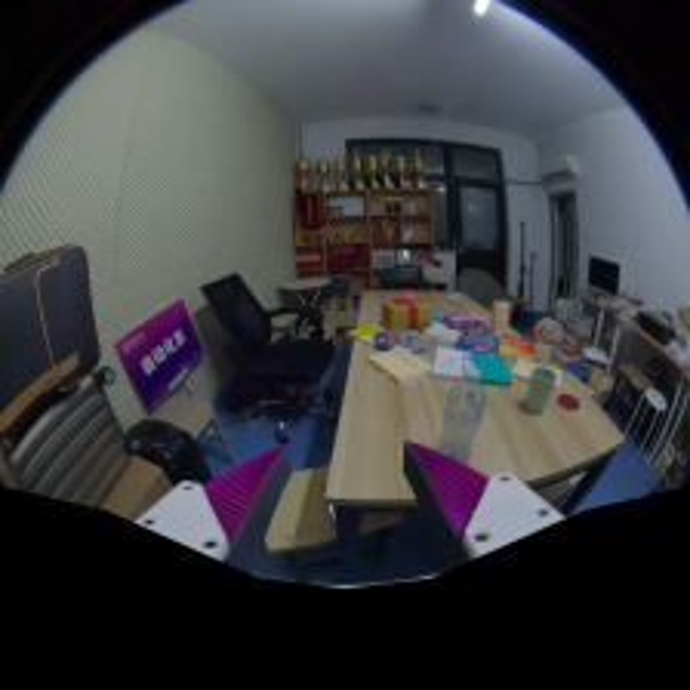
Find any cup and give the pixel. (537, 392)
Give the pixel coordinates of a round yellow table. not in view
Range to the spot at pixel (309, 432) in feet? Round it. approximately 6 ft
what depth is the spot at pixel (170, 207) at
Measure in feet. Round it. approximately 4 ft
